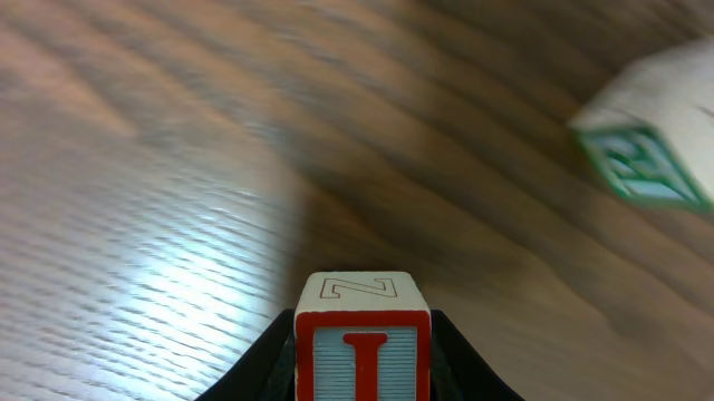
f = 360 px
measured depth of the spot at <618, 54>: 11 centimeters
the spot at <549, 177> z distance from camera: 12 centimeters
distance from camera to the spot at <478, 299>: 12 centimeters
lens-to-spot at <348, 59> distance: 11 centimeters
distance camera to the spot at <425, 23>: 11 centimeters
